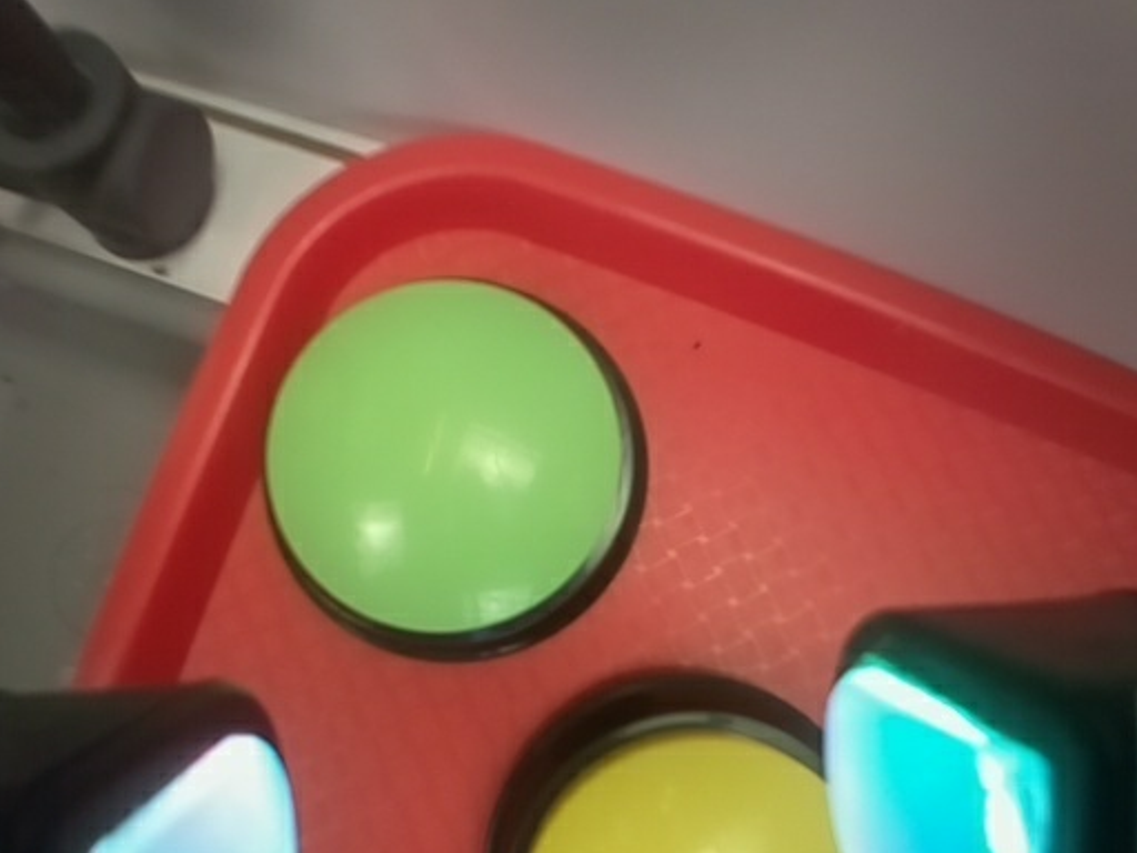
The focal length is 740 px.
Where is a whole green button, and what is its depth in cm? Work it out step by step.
Pixel: (454, 443)
Edges: (267, 459), (631, 459)
Size in pixels = 631 - 267 = 364 px
Actual size ≈ 7.2 cm
Depth = focal length × actual size / size in pixels = 740 × 7.2 / 364 = 14.6 cm
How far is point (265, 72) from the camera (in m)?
0.184
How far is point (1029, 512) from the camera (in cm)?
17.8
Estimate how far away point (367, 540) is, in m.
0.139
